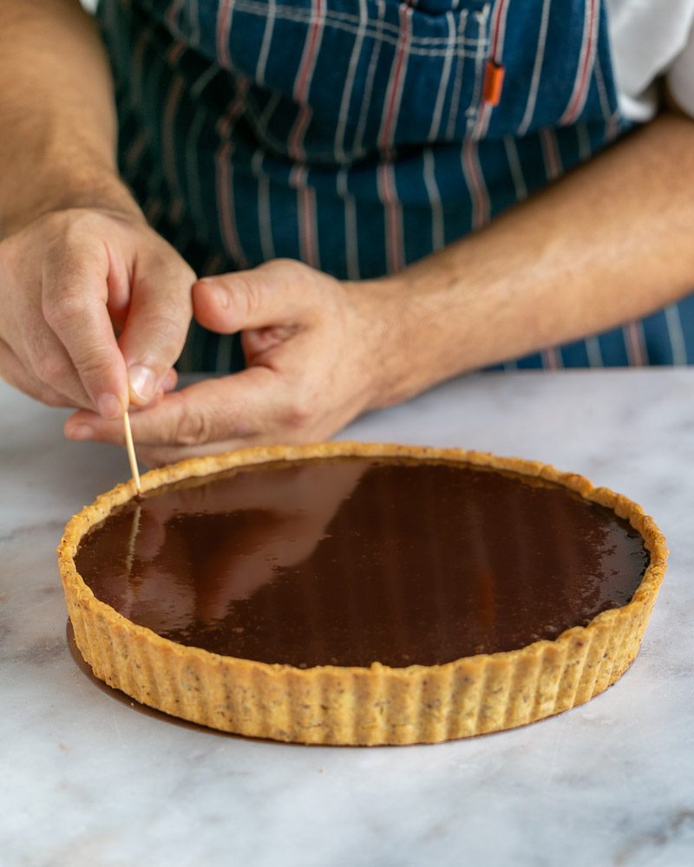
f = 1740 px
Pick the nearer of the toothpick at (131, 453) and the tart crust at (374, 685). The tart crust, I think.
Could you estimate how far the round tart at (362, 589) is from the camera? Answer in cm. I'd estimate 75.6 cm.
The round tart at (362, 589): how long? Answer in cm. It comes to about 25.6 cm.
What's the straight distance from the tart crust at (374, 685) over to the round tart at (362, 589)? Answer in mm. approx 70 mm
